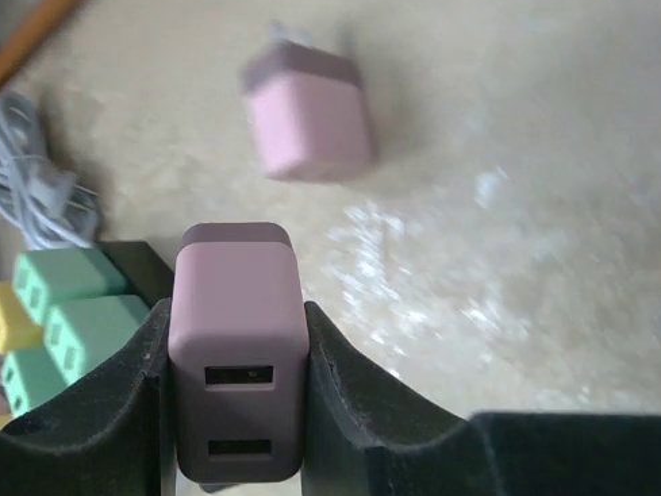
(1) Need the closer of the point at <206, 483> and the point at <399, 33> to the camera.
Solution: The point at <206, 483>, by the look of it.
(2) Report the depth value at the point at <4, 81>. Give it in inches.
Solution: Looks like 20 inches.
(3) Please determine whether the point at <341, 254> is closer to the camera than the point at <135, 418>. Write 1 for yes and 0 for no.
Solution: 0
